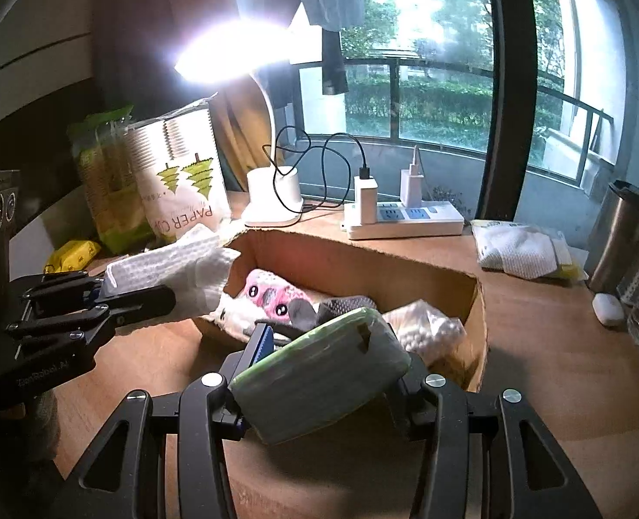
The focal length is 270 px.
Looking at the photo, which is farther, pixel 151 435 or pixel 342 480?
pixel 342 480

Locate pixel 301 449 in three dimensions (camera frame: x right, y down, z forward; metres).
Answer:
(-0.014, 0.149, 0.171)

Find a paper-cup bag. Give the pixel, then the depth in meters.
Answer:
(180,180), 0.349 meters

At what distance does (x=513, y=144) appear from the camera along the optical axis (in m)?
0.345

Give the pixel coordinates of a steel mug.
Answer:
(621,236)

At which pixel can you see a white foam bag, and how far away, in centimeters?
(426,329), 16.7 centimeters

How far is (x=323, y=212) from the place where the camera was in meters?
0.469

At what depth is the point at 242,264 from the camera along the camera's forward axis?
309 mm

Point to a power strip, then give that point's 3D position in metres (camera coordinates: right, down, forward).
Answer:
[405, 218], at (0.129, -0.061, 0.383)

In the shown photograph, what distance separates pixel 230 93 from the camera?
1.289 feet

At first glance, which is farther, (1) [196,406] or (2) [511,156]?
(2) [511,156]

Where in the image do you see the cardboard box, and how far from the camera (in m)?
[370,262], 0.258 m

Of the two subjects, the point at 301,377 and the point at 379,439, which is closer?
the point at 301,377

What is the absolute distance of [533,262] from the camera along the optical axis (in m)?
0.275

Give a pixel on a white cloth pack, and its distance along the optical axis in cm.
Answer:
(522, 249), 28.9 cm

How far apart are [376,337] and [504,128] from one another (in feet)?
1.563

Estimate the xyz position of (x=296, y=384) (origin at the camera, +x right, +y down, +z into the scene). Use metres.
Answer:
(-0.006, 0.032, 0.064)

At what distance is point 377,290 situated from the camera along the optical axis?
0.881ft

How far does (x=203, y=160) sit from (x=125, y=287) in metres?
0.284

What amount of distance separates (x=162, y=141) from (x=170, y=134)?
1.7 cm

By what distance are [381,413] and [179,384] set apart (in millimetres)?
191

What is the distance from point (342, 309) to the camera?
0.242 m

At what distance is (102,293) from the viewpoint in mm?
123
